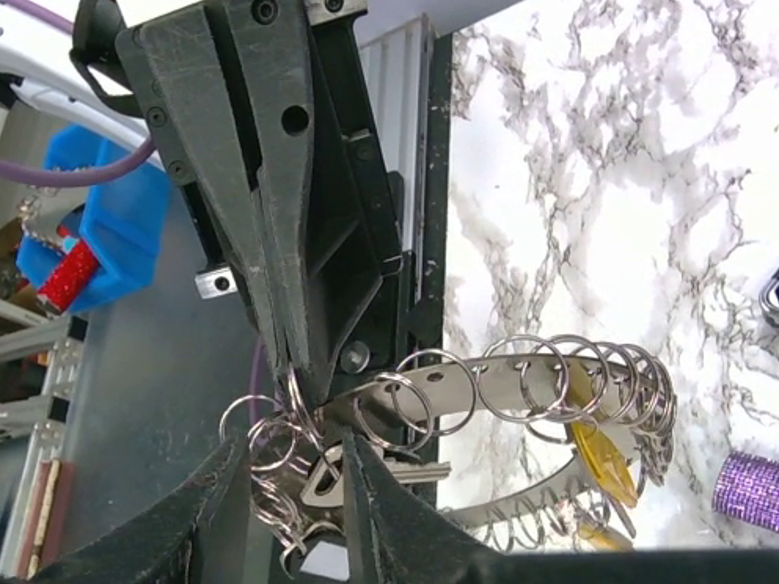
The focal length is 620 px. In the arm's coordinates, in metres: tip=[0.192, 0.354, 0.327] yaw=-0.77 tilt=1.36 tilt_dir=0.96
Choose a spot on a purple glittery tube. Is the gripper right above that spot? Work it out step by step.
Purple glittery tube: at (765, 493)
Spot straight below the gripper: (603, 568)
Gap right in the picture: about 0.094 m
Gap up in the picture: about 0.027 m
Picture right, in the arm's axes = (cos(yaw), sin(yaw)) = (cos(-0.77), sin(-0.77)) = (0.718, -0.696)
Picture up, in the arm's axes = (-sin(yaw), cos(yaw)) = (0.696, 0.718)
Move = gap right * picture right + gap up * picture up = 0.094 * (0.718, -0.696) + 0.027 * (0.696, 0.718) = (0.086, -0.046) m
Goal = tip + move = (0.192, 0.354) + (0.086, -0.046) = (0.278, 0.308) m
Distance to move = sqrt(0.086^2 + (-0.046)^2) = 0.098 m
Lined up (within 0.02 m)? 0.098 >= 0.02, so no
